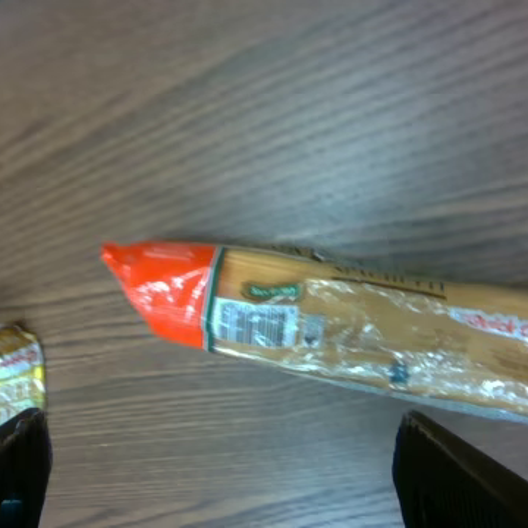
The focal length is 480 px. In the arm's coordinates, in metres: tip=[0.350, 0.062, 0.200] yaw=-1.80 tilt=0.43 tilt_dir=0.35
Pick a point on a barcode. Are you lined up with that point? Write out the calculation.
Barcode: at (258, 324)
Where the gripper would land: (295, 310)
Offset right in the image: about -0.018 m
Offset up in the image: about -0.008 m
Image right, in the arm's axes = (cos(yaw), sin(yaw)) = (cos(-1.80), sin(-1.80)) = (-0.227, -0.974)
Image up, in the arm's axes = (-sin(yaw), cos(yaw)) = (0.974, -0.227)
Move = offset right * image right + offset up * image up = -0.018 * (-0.227, -0.974) + (-0.008) * (0.974, -0.227) = (-0.004, 0.019) m
New position = tip + move = (0.350, 0.062) + (-0.004, 0.019) = (0.346, 0.081) m
Length of the move = sqrt((-0.004)^2 + 0.019^2) = 0.019 m
Lined up (within 0.02 m)? 0.019 < 0.02, so yes
